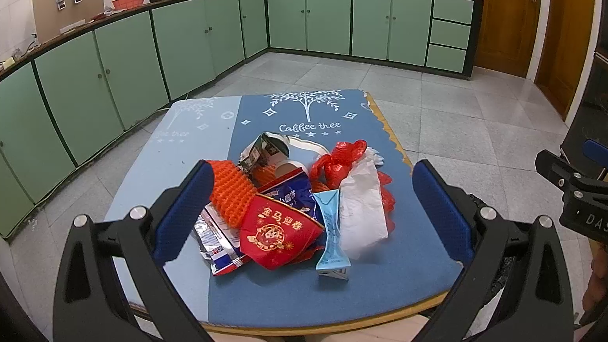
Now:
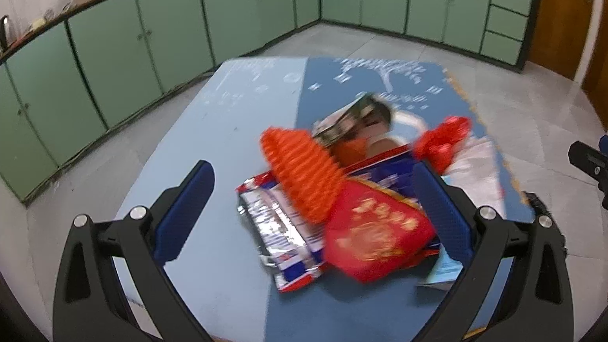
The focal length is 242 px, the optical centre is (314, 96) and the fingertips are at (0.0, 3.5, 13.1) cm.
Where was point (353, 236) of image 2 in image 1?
[258, 234]
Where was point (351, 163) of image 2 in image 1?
[264, 183]
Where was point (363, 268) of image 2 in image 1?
[264, 256]
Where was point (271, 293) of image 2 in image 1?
[210, 280]
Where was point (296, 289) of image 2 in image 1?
[223, 274]
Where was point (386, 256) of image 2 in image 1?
[281, 248]
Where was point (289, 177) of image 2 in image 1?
[214, 195]
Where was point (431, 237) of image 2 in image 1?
[317, 235]
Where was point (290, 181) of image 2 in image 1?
[215, 198]
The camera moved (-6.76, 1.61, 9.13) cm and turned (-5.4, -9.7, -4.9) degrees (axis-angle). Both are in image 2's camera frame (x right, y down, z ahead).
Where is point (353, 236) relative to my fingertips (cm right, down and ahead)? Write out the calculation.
Match in image 1: (258, 234)
Lens distortion: too large to triangulate
Depth: about 17.5 cm
Right of the camera: about 3.3 cm
Down from the camera: about 11.6 cm
From the fingertips = (right, down, depth) - fingertips = (3.3, 11.6, 17.5) - (0.0, 3.5, 13.1) = (3.3, 8.1, 4.4) cm
Between the fingers? no
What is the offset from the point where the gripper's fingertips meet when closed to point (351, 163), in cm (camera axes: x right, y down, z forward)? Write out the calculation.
Match in image 1: (264, 183)
Lens distortion: too large to triangulate
Depth: about 28.4 cm
Right of the camera: about 4.6 cm
Down from the camera: about 8.1 cm
From the fingertips = (right, down, depth) - fingertips = (4.6, 8.1, 28.4) - (0.0, 3.5, 13.1) = (4.6, 4.6, 15.3) cm
Between the fingers? no
